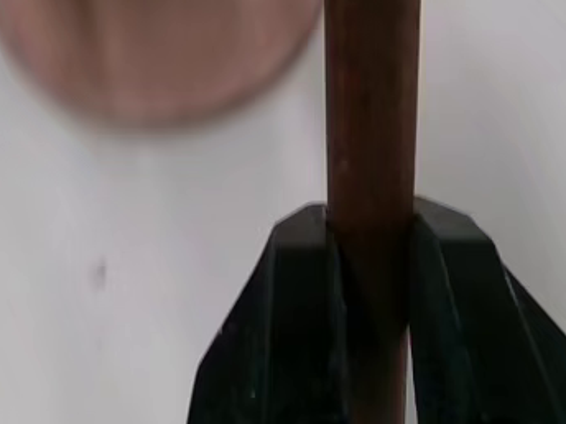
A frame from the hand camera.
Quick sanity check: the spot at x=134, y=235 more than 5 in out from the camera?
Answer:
Yes.
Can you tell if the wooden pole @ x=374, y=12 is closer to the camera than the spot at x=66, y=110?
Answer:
Yes.
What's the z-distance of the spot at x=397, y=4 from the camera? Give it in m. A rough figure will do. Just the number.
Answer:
0.08
